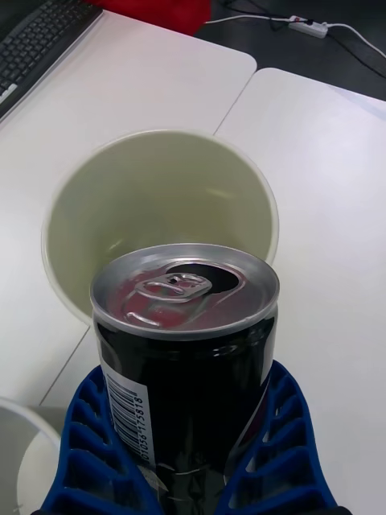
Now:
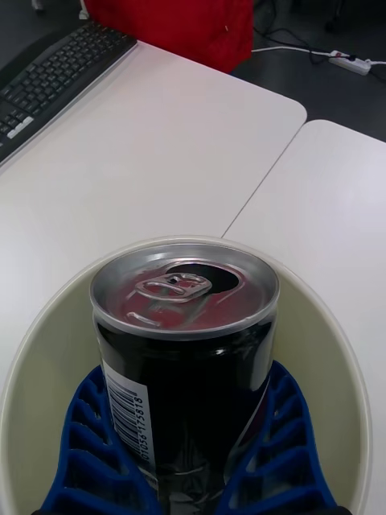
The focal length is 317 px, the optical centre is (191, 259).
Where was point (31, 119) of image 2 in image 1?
[15, 86]
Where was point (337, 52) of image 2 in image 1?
[295, 17]
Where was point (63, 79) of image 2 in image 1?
[39, 48]
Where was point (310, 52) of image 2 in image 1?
[270, 19]
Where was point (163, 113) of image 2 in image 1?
[133, 73]
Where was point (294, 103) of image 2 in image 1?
[246, 55]
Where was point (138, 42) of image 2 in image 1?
[104, 11]
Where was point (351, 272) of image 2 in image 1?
[296, 185]
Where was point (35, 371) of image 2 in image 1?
[61, 227]
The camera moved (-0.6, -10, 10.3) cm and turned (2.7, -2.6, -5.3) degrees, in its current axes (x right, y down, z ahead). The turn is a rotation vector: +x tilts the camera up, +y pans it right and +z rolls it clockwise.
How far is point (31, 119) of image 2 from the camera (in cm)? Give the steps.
Match in image 1: (15, 86)
Lens distortion: small
Without the rotation = (15, 86) rotated by (-2.7, 2.6, 5.3) degrees = (52, 94)
Shift in y = 94 - 119 = -25 px
Pixels from centre = 94 - 259 = -165 px
Depth = (focal length * move down - pixels from centre * move ahead) / shift = (317 * (-10) - (-165) * 10.3) / (-25) = (-3170 - (-1699.5)) / (-25) = -1470.5 / (-25) = 58.8 cm
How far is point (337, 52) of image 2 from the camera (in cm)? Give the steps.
Match in image 1: (295, 17)
Lens distortion: small
Without the rotation = (295, 17) rotated by (-2.7, 2.6, 5.3) degrees = (328, 47)
Shift in x = 328 - 337 = -9 px, too small to triangulate
Depth ~ 182.3 cm
